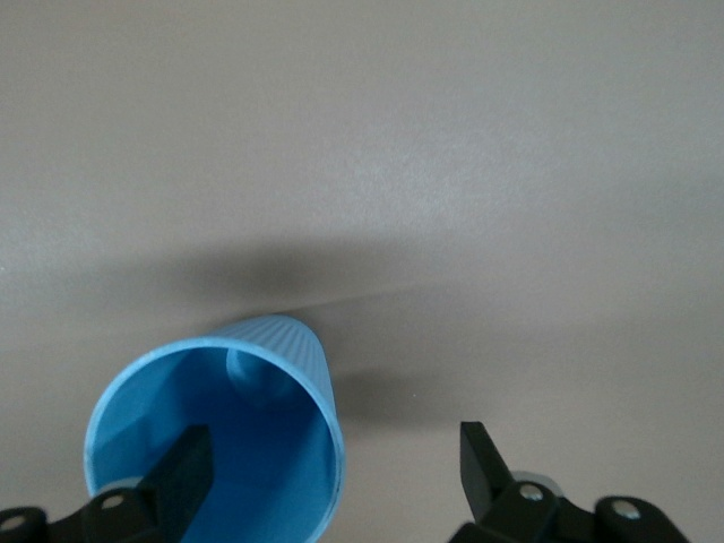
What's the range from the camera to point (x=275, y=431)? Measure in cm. Depth: 22.9 centimeters.
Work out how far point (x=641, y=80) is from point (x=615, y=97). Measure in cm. Around 1.6 centimeters.
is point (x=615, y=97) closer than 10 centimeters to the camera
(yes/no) no
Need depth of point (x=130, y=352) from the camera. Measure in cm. 24.6 centimeters, roughly.
